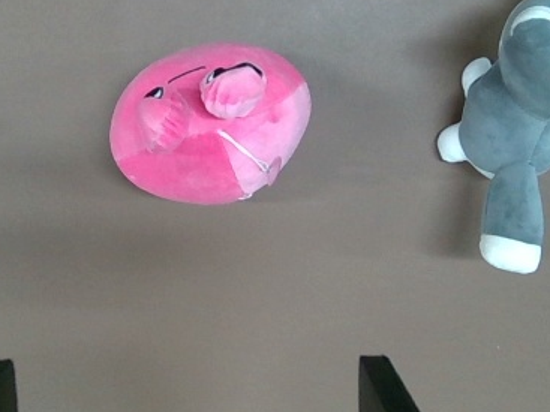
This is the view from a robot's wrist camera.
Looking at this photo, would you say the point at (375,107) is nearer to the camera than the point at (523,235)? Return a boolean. False
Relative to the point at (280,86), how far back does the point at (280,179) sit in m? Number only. 0.14
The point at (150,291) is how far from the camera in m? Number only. 0.65
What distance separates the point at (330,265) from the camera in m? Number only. 0.66
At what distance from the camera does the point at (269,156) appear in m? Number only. 0.50
